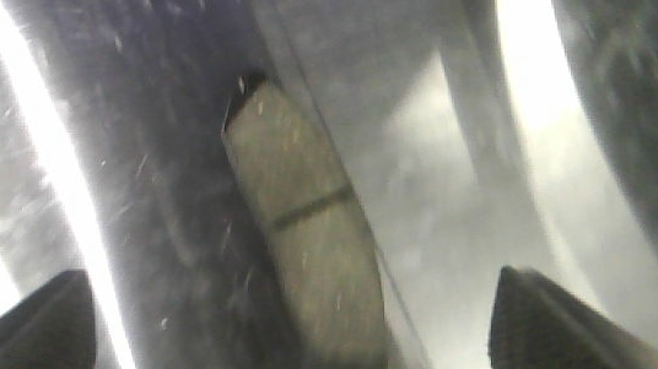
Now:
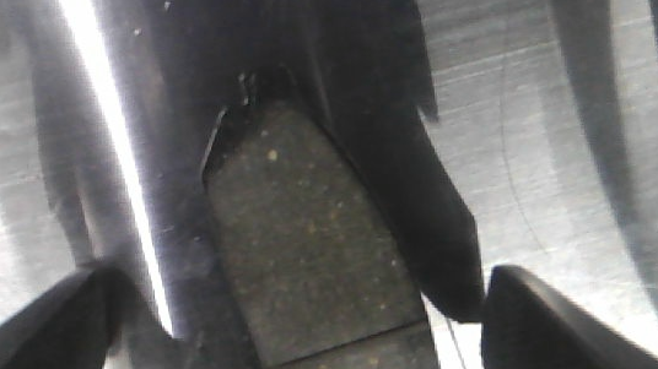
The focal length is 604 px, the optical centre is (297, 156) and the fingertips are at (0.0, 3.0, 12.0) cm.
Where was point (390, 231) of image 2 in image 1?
[327, 141]
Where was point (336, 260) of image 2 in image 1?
[300, 159]
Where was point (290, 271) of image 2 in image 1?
[276, 169]
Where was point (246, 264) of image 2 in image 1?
[252, 168]
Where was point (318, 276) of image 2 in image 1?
[291, 169]
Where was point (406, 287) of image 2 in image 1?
[339, 169]
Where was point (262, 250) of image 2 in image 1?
[260, 160]
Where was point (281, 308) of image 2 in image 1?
[273, 189]
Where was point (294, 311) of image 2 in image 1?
[281, 191]
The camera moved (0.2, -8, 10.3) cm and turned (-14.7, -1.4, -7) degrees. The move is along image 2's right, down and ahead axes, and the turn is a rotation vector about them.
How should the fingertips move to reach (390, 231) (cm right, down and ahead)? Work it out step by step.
Match in image 1: (327, 141)
Lens distortion: small
Corrected for the turn = (327, 141) rotated by (14.7, 1.4, 7) degrees = (355, -13)
Disparity in y = -13 - 231 = -244 px
Pixels from centre = -13 - 156 = -169 px
Depth = (focal length * move down - pixels from centre * move ahead) / disparity = (604 * (-8) - (-169) * 10.3) / (-244) = (-4832 - (-1740.7)) / (-244) = -3091.3 / (-244) = 12.7 cm
Right of the camera = (x - centre x) * depth / focal length = (390 - 297) * 12.7 / 604 = 2.0 cm
Down from the camera = (y - centre y) * depth / focal length = (231 - 156) * 12.7 / 604 = 1.6 cm
Offset = (right, down, depth) - fingertips = (2.0, 1.6, 12.7) - (0.0, 3.0, 12.0) = (2.0, -1.4, 0.7) cm
Would the fingertips close on that exact spot? maybe
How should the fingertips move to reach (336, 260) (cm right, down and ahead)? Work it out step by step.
Match in image 1: (300, 159)
Lens distortion: small
Corrected for the turn = (300, 159) rotated by (14.7, 1.4, 7) degrees = (324, 2)
Disparity in y = 2 - 260 = -258 px
Pixels from centre = 2 - 156 = -154 px
Depth = (focal length * move down - pixels from centre * move ahead) / disparity = (604 * (-8) - (-154) * 10.3) / (-258) = (-4832 - (-1586.2)) / (-258) = -3245.8 / (-258) = 12.6 cm
Right of the camera = (x - centre x) * depth / focal length = (336 - 297) * 12.6 / 604 = 0.8 cm
Down from the camera = (y - centre y) * depth / focal length = (260 - 156) * 12.6 / 604 = 2.2 cm
Offset = (right, down, depth) - fingertips = (0.8, 2.2, 12.6) - (0.0, 3.0, 12.0) = (0.8, -0.8, 0.6) cm
Would the fingertips close on that exact spot? maybe
